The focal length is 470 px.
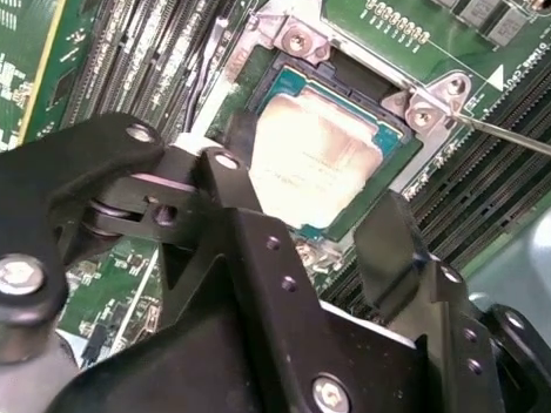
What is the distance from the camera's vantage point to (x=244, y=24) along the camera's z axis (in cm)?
13.7

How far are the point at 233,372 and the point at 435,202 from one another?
0.413ft

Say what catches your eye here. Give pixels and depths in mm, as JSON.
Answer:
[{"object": "black socket", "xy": [368, 79], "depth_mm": 146}]

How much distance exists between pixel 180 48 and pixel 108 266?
10.3 centimetres

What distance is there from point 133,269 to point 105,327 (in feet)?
0.14

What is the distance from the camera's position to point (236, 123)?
0.14m

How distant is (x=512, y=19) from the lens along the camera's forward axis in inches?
5.05

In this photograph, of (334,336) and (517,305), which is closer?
(334,336)

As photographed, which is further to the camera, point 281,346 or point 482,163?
point 482,163

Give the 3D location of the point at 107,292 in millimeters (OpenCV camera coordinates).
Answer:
(-75, 39, 208)

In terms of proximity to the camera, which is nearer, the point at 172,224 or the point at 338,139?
the point at 172,224

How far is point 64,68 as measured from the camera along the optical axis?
128 mm

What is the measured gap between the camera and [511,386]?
10.0 centimetres

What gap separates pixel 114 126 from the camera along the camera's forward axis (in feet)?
0.34

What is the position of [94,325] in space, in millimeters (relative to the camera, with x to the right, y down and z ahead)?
(-86, 57, 221)

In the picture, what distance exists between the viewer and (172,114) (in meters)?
0.15

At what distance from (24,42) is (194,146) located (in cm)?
7.1

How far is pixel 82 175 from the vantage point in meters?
0.08
